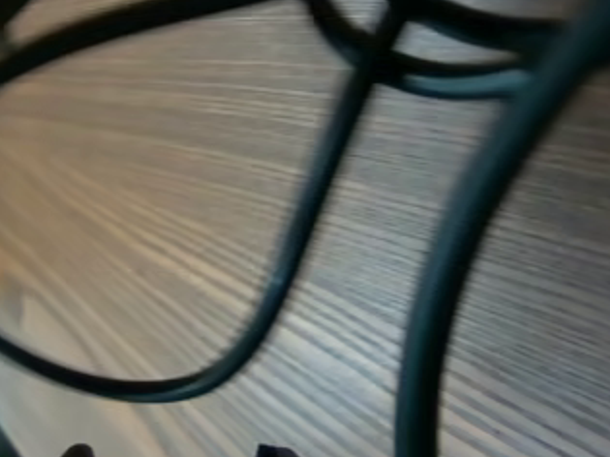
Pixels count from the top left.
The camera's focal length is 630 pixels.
Q1. Now find how far the surface at (541, 184) is from the surface at (61, 184). (in centimeters)
A1. 28.4

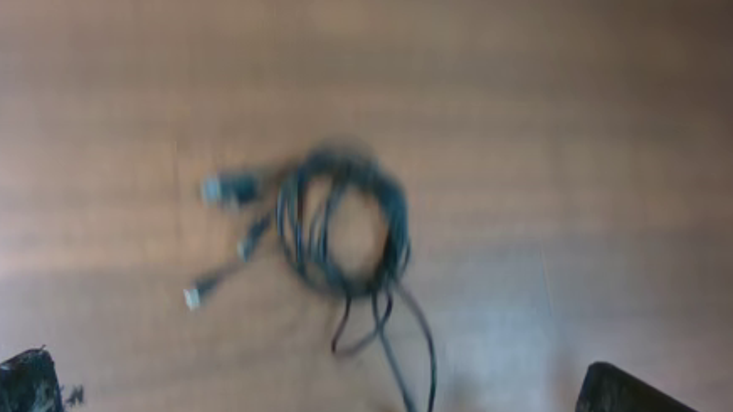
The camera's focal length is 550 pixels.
Q2. Now find how far the surface at (537, 132) is from the surface at (138, 148). (in centimeters)
A2. 38.1

